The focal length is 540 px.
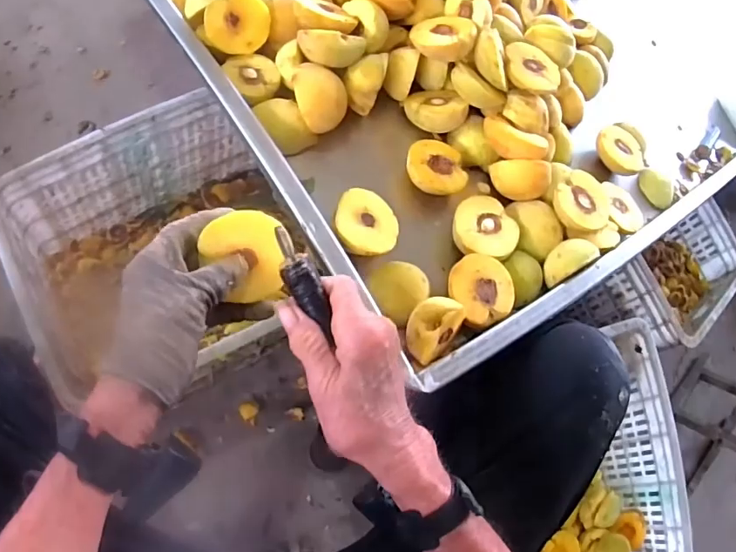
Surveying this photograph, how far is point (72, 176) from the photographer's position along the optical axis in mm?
666

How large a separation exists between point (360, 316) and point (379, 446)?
0.088 m

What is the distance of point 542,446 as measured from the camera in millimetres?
419

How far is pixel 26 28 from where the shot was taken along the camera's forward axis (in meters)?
0.982

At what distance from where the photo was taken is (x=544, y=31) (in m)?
0.595

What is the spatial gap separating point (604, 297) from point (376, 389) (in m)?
0.754

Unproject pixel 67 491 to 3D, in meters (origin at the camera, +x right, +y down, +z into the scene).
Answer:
(-0.186, 0.137, 0.280)

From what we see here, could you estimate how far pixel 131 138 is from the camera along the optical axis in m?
0.688

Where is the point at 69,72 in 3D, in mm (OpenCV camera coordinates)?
(-607, -465, 967)

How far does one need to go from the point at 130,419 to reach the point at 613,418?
16.22 inches

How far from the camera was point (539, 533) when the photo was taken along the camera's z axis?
1.409 ft

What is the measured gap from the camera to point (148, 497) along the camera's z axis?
13.58 inches

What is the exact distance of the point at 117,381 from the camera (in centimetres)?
31.4

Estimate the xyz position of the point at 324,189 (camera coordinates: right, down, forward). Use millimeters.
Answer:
(-45, -93, 568)

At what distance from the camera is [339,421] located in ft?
1.151
